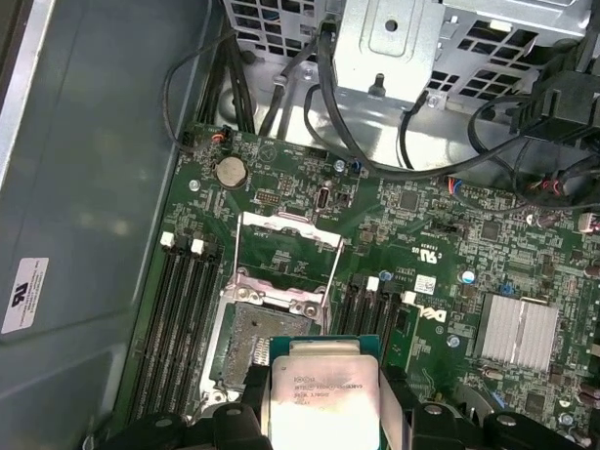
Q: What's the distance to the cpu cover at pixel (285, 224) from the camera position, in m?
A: 0.265 m
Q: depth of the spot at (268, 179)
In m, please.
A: 0.268 m
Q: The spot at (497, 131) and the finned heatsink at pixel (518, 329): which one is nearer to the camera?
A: The finned heatsink at pixel (518, 329)
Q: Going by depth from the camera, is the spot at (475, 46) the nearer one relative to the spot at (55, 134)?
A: No
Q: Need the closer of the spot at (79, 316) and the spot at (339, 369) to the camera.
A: The spot at (339, 369)
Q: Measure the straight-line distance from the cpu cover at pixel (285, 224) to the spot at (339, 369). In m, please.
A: 0.128 m
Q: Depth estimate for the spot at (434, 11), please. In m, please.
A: 0.190 m
